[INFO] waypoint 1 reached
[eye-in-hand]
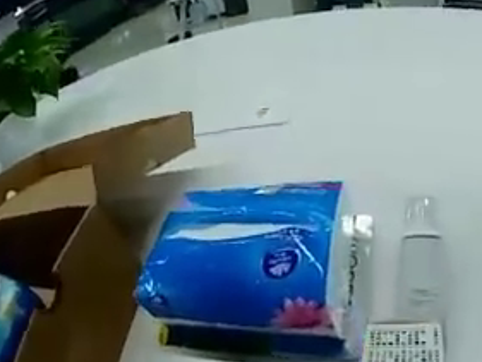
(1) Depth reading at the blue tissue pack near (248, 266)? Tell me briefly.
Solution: Roughly 202 mm from the viewpoint.
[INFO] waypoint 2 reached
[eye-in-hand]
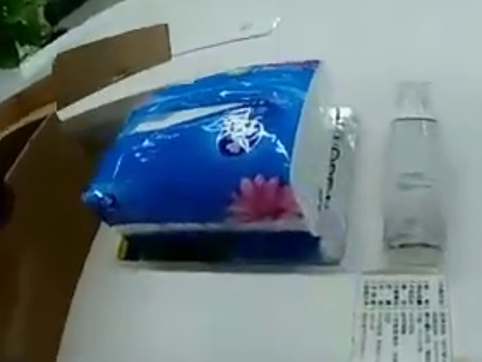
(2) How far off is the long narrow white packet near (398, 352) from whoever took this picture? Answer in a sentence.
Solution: It's roughly 81 mm from the lens.
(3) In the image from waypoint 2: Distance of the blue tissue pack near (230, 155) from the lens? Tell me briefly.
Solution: 167 mm or so.
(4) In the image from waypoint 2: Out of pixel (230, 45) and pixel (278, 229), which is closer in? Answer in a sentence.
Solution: Pixel (278, 229) is closest.
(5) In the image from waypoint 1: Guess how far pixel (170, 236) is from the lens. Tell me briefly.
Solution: 249 mm.
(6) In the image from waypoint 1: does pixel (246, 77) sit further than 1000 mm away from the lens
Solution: No.
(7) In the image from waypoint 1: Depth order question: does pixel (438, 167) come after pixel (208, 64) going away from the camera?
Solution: No.
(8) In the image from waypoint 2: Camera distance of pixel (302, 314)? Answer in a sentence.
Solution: The depth is 163 mm.
